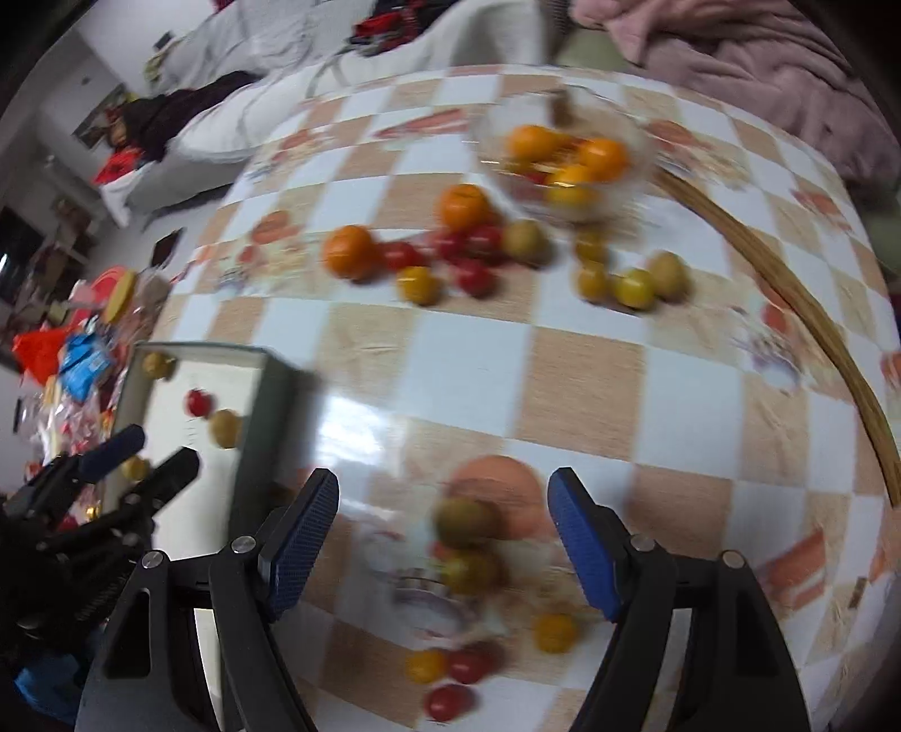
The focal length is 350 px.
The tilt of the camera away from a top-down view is 24°.
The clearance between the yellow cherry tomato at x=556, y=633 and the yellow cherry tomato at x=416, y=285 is 181 mm.
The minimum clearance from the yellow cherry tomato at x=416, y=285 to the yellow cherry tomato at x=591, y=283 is 79 mm.
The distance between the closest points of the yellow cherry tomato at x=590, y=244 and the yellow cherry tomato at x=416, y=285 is 81 mm.
